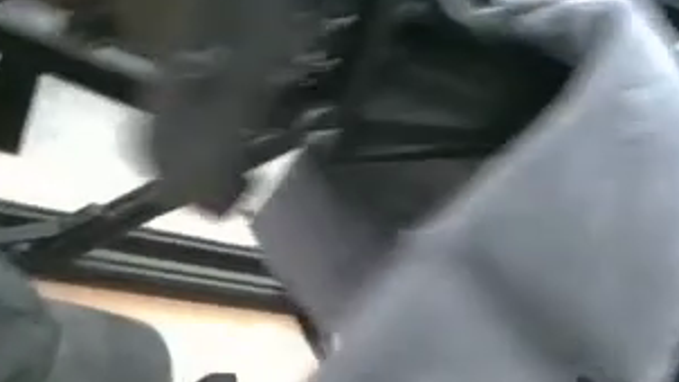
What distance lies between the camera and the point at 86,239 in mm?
549

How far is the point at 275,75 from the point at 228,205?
0.084 feet

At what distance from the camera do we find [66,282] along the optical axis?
54.6 cm

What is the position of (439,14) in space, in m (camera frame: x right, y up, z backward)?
(0.023, 0.041, -0.177)

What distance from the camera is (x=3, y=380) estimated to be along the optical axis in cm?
36.5

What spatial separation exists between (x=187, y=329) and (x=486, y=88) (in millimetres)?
433

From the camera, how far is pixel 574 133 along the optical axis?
139 mm

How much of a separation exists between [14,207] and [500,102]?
472 millimetres

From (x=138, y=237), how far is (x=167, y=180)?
51.3 cm

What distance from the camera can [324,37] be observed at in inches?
6.53

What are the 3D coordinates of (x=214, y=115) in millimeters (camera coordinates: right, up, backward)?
(-20, 12, -121)

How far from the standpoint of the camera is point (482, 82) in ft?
0.609

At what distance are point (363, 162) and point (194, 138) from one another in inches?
2.87

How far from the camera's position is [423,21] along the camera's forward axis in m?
0.177

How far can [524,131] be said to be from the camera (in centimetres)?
18.8

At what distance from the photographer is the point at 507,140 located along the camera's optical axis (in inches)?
7.43

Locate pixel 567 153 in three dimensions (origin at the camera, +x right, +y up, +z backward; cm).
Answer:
(4.3, 0.7, -13.9)
